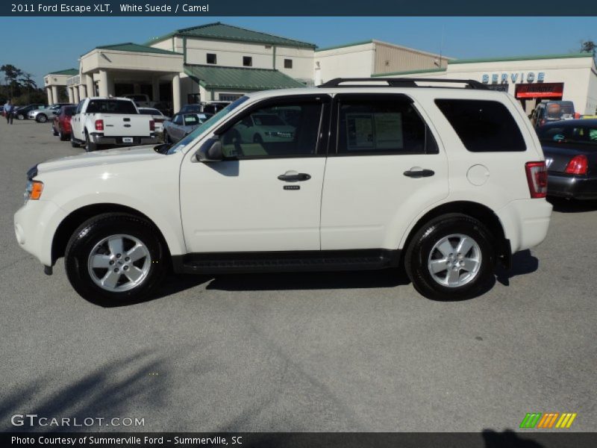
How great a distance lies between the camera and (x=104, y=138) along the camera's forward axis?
15.2 meters

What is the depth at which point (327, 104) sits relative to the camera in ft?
15.1

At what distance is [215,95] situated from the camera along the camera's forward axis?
136 feet

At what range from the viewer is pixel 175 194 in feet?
14.4

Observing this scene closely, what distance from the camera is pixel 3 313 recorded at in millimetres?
4414

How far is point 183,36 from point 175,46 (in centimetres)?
115

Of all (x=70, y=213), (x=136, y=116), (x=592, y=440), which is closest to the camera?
(x=592, y=440)

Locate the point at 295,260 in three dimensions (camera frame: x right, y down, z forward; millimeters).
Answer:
(-30, 329, 4617)

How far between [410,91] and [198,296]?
2.72 metres

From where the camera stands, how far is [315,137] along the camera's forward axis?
454cm

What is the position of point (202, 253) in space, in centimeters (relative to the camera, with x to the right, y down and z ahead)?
(-84, 26, 456)

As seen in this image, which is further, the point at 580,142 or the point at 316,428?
the point at 580,142

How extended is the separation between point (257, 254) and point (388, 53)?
46.8 m

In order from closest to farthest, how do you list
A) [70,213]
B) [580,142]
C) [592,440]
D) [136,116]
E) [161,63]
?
[592,440], [70,213], [580,142], [136,116], [161,63]

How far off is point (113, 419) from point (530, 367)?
109 inches

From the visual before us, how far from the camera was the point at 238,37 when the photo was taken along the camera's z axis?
46.8 meters

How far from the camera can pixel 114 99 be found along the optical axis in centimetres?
1669

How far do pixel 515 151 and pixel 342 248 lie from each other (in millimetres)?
1801

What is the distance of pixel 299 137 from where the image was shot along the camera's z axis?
180 inches

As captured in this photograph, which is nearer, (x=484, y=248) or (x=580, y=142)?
(x=484, y=248)

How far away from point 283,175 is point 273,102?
0.68 meters

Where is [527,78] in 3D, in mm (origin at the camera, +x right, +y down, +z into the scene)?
(15535, -9826, 35094)

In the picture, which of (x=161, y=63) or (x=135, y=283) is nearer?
(x=135, y=283)
